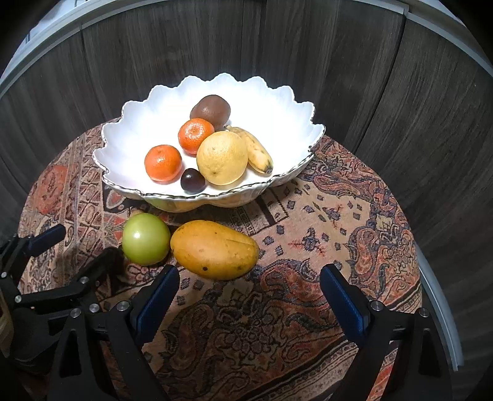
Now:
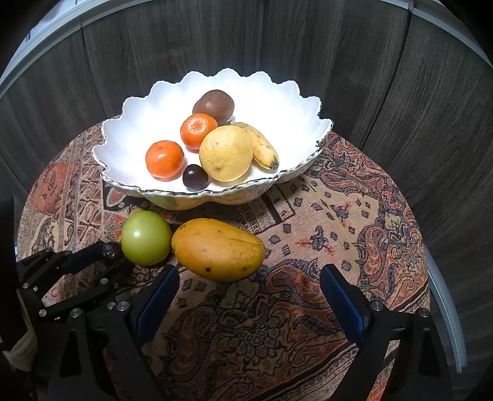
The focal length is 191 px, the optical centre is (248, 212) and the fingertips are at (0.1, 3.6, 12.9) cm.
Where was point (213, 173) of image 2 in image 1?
[210, 177]
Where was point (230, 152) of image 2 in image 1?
[226, 157]
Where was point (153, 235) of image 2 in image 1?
[153, 236]
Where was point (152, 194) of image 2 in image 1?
[152, 197]
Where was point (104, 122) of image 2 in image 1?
[104, 126]
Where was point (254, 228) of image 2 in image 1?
[249, 229]
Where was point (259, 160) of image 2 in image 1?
[254, 164]
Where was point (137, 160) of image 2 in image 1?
[136, 163]
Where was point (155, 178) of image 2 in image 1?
[154, 181]
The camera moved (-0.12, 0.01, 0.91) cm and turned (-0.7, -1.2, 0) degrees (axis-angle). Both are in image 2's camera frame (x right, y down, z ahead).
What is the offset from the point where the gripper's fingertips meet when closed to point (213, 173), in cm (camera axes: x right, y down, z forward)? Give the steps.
In image 1: (210, 177)
Lens distortion: small
Without the rotation = (210, 177) rotated by (0.7, 1.2, 0) degrees = (214, 175)
Disparity in y = 175 − 173 = 2 px, too small to triangulate
Depth ≈ 17.5 cm
Right of the camera = (x − centre x) × depth ÷ focal length = (213 − 248) × 17.5 ÷ 191 = -3.2 cm
Down from the camera = (y − centre y) × depth ÷ focal length = (173 − 212) × 17.5 ÷ 191 = -3.6 cm
From the fingertips = (right, down, depth) − fingertips = (-3.2, -3.6, 17.5) − (0.1, 3.6, 12.9) = (-3.3, -7.2, 4.6) cm
Would the fingertips close on that exact spot? no
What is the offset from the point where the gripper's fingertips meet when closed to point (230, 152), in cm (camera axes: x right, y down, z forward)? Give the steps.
In image 1: (226, 157)
Lens distortion: small
Without the rotation = (226, 157) rotated by (0.7, 1.2, 0) degrees = (230, 155)
Disparity in y = 155 − 152 = 3 px, too small to triangulate
Depth ≈ 16.3 cm
Right of the camera ≈ -1.6 cm
Down from the camera ≈ -5.3 cm
From the fingertips = (right, down, depth) − fingertips = (-1.6, -5.3, 16.3) − (0.1, 3.6, 12.9) = (-1.7, -8.9, 3.4) cm
Would the fingertips close on that exact spot? no
